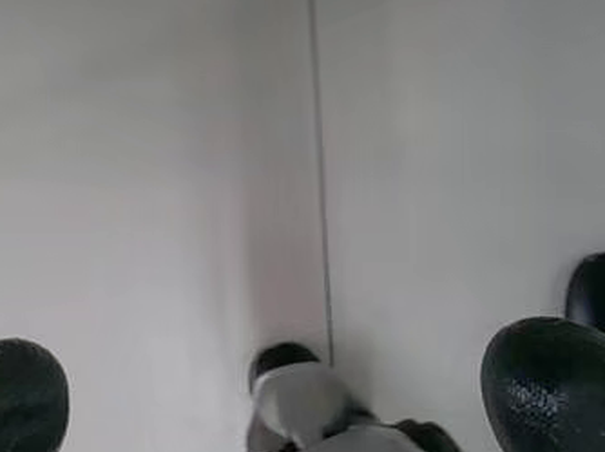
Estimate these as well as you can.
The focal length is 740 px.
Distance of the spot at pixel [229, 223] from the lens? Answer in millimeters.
598
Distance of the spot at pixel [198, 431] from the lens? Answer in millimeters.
589
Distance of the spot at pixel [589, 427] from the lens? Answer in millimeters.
80
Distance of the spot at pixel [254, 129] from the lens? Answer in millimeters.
600
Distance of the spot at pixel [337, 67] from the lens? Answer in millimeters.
603
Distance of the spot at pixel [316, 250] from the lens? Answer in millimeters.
601
